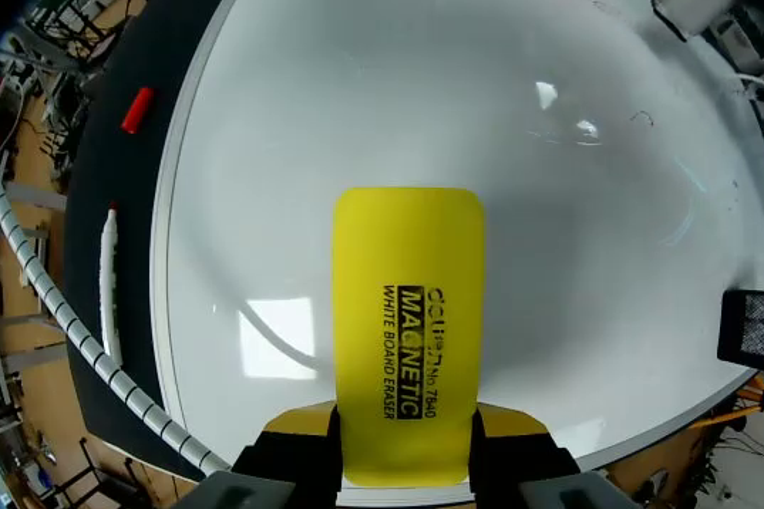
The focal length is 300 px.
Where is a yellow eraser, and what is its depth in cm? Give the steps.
Position in the image: (409, 242)
Endpoints: (335, 336), (480, 336)
Size in pixels = 480 - 335 = 145 px
Physical size ~ 4.3 cm
Distance from the camera = focal length * physical size / size in pixels = 300 * 4.3 / 145 = 8.9 cm
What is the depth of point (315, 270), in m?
0.148
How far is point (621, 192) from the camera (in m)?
0.161
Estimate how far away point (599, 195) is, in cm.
16.0
